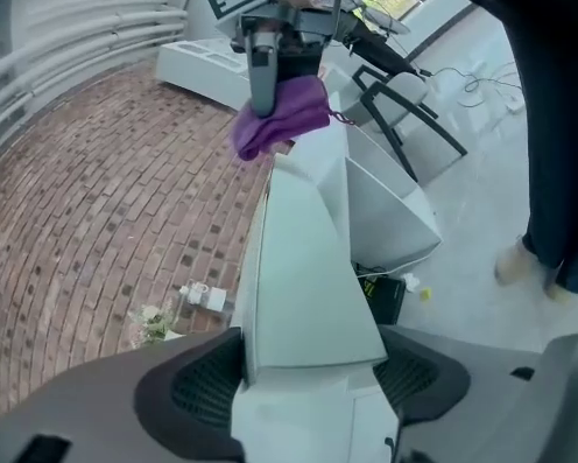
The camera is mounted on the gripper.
Does the spot at <415, 320> appear deeper in the image than the spot at <409, 159>? Answer yes or no.
Answer:
no
Of the spot at <147, 276> and the spot at <254, 154>, which lies nearer to the camera?
Answer:
the spot at <254, 154>
the camera and the spot at <265, 127> less than 29 centimeters apart? Answer yes or no.
Answer:
yes
So how far away from us is the spot at <184, 232> in this picture? Answer in centimetres.
Answer:
70.7 centimeters
How far into the scene is the spot at <451, 225>, counting from the camera? Answer in centimetres.
Answer:
64.2 centimeters
I'd like to know the distance between the spot at <415, 320> and the spot at <409, 159>. Answer in centimetres.
Answer:
106.5 centimeters
